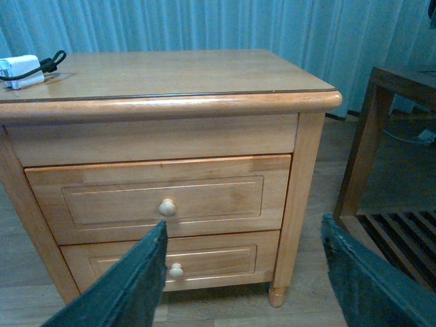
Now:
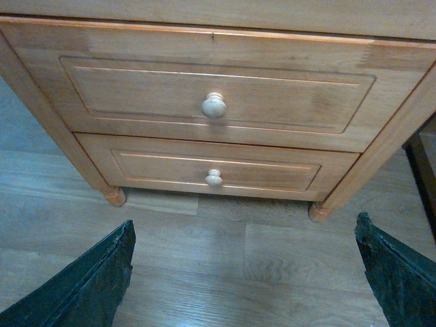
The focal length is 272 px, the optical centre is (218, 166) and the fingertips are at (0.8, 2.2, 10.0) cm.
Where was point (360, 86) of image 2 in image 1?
[256, 183]
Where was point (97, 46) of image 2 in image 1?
[89, 178]
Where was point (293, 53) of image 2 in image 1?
[210, 169]
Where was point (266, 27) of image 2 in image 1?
[191, 157]
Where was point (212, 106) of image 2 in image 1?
[165, 207]
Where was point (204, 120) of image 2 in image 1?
[162, 220]
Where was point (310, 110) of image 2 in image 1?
[232, 202]
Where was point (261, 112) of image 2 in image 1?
[201, 209]
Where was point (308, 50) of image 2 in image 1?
[218, 166]
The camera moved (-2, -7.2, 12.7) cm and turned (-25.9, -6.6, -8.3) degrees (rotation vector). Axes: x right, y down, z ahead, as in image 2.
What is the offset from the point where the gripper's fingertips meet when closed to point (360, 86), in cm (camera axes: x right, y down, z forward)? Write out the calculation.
In image 1: (256, 183)
Lens distortion: small
Corrected for the turn = (256, 183) rotated by (25.9, 6.6, 8.3) degrees = (300, 62)
Shift in x = 300 - 360 = -60 px
Pixels from centre = 300 - 218 = 82 px
Depth = (focal length * move right - pixels from centre * move ahead) / shift = (272 * (-2) - 82 * 12.7) / (-60) = (-544 - 1041.4) / (-60) = -1585.4 / (-60) = 26.4 cm
Right of the camera = (x - centre x) * depth / focal length = (360 - 218) * 26.4 / 272 = 13.8 cm
Down from the camera = (y - centre y) * depth / focal length = (86 - 166) * 26.4 / 272 = -7.8 cm
Offset = (right, down, depth) - fingertips = (13.8, -7.8, 26.4) - (0.8, 2.2, 10.0) = (13.0, -10.0, 16.4) cm
Between the fingers? no
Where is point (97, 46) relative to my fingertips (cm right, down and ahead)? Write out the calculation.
In image 1: (89, 178)
Lens distortion: small
Corrected for the turn = (89, 178) rotated by (25.9, 6.6, 8.3) degrees = (124, 33)
Shift in x = 124 - 97 = 27 px
Pixels from centre = 124 - 218 = -94 px
Depth = (focal length * move right - pixels from centre * move ahead) / shift = (272 * (-2) - (-94) * 12.7) / 27 = (-544 - (-1193.8)) / 27 = 649.8 / 27 = 24.1 cm
Right of the camera ≈ -10.8 cm
Down from the camera ≈ -10.8 cm
Offset = (right, down, depth) - fingertips = (-10.8, -10.8, 24.1) - (0.8, 2.2, 10.0) = (-11.6, -13.0, 14.1) cm
Between the fingers? no
